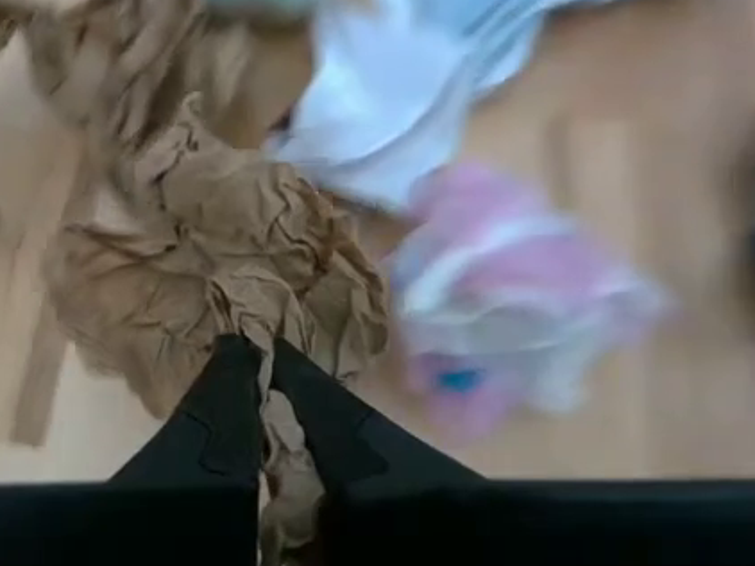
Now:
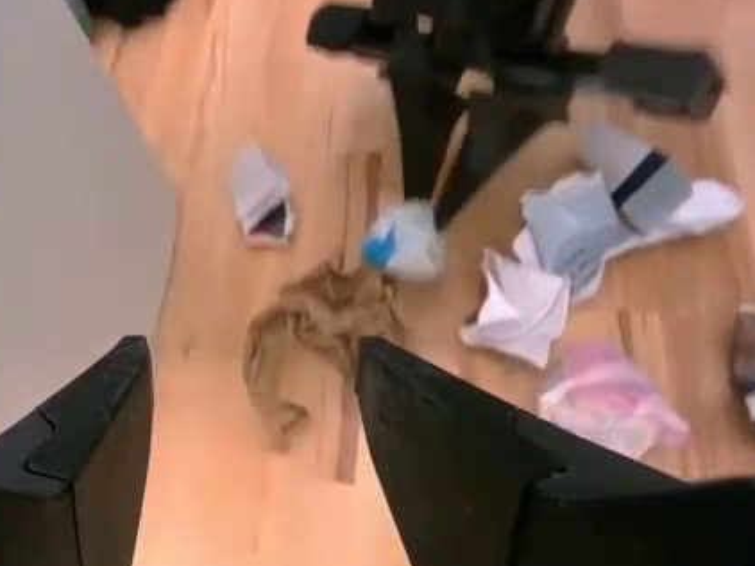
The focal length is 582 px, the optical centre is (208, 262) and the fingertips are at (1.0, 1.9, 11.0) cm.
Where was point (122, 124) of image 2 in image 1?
out of view
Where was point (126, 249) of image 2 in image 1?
out of view
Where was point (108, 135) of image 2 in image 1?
out of view
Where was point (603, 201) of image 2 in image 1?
out of view
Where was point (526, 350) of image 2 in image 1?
[386, 186]
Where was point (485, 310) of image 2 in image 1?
[312, 105]
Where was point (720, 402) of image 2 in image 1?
[721, 274]
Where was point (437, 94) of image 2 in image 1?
out of view
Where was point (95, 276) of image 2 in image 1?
out of view
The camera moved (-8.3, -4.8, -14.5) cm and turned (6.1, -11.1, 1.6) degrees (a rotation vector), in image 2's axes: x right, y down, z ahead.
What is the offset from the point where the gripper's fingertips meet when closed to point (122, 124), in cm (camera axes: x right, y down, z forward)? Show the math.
In image 1: out of view, so can't triangulate
Estimated depth ≈ 31.4 cm
Right of the camera = (x - centre x) * depth / focal length = (122 - 208) * 31.4 / 582 = -4.6 cm
Down from the camera = (y - centre y) * depth / focal length = (124 - 262) * 31.4 / 582 = -7.4 cm
Offset = (right, down, depth) - fingertips = (-4.6, -7.4, 31.4) - (1.0, 1.9, 11.0) = (-5.6, -9.3, 20.4) cm
Between the fingers? no
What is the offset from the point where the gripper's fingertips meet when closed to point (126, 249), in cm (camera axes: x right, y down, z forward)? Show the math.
In image 1: out of view, so can't triangulate
Estimated depth ≈ 32.1 cm
Right of the camera = (x - centre x) * depth / focal length = (126 - 208) * 32.1 / 582 = -4.5 cm
Down from the camera = (y - centre y) * depth / focal length = (249 - 262) * 32.1 / 582 = -0.7 cm
Offset = (right, down, depth) - fingertips = (-4.5, -0.7, 32.1) - (1.0, 1.9, 11.0) = (-5.5, -2.6, 21.1) cm
Between the fingers? no
